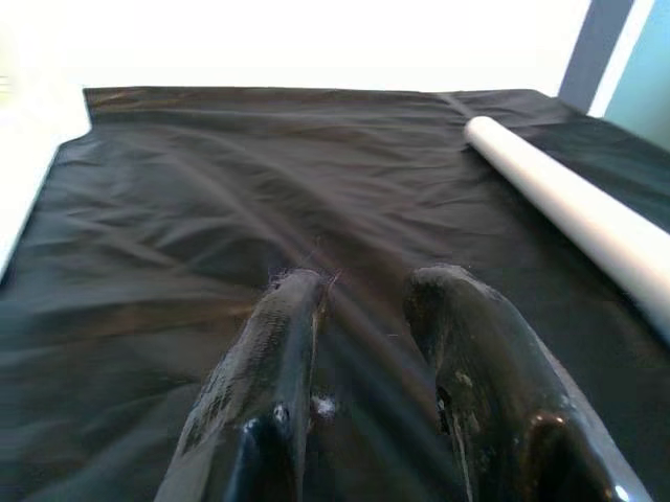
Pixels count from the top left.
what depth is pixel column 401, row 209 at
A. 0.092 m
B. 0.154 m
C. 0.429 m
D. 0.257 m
D. 0.257 m
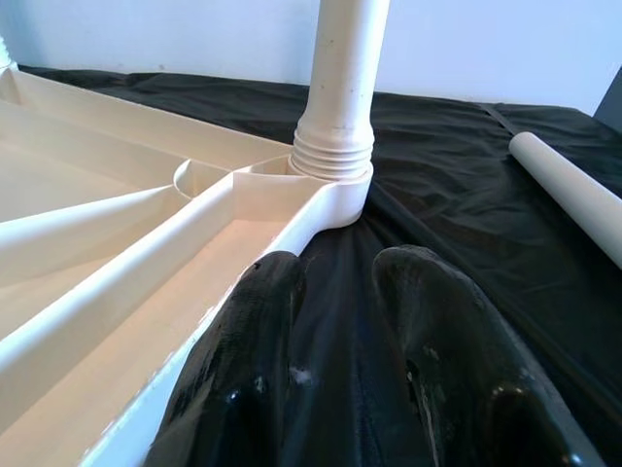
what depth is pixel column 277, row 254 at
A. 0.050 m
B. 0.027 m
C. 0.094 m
C. 0.094 m
